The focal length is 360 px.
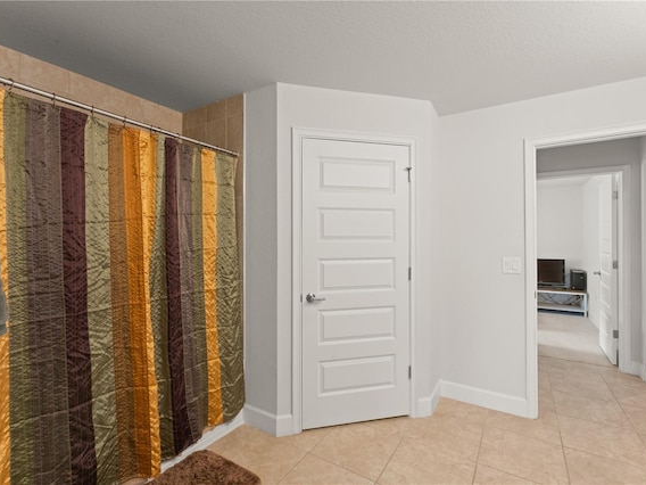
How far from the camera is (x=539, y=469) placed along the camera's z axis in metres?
2.03

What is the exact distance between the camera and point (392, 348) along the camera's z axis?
103 inches

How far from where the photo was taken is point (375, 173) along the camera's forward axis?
254cm

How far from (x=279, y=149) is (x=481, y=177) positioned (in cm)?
157

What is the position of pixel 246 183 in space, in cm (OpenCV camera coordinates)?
(-54, -41, 259)

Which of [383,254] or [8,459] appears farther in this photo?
[383,254]

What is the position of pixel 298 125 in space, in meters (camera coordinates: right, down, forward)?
(-0.16, -0.78, 2.44)

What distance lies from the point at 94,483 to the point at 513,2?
297cm

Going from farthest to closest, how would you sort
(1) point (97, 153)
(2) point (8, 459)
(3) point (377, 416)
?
1. (3) point (377, 416)
2. (1) point (97, 153)
3. (2) point (8, 459)

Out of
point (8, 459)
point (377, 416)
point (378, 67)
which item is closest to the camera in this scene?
point (8, 459)

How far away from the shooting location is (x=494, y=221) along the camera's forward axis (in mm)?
2748

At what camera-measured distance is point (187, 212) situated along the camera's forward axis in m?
2.26

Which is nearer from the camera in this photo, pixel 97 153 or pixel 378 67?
pixel 97 153

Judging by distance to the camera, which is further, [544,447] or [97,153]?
[544,447]

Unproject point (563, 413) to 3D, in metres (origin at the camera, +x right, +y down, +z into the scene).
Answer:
(1.78, 1.26, 2.63)

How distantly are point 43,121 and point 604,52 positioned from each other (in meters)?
2.87

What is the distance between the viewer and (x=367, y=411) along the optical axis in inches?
101

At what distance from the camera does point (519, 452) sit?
7.16 ft

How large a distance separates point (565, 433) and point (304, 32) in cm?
295

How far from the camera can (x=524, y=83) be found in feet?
7.78

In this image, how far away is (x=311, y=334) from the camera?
2480 millimetres

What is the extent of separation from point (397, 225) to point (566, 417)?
72.9 inches

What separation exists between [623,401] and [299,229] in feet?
9.42
